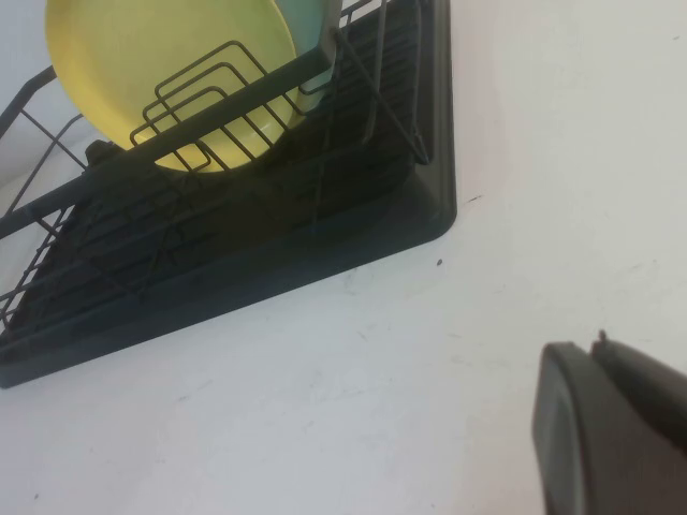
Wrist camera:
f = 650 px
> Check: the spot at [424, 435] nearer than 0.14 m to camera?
no
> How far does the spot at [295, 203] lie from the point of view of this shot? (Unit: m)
0.414 m
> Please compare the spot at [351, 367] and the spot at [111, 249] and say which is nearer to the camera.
the spot at [351, 367]
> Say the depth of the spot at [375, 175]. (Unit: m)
0.373 m
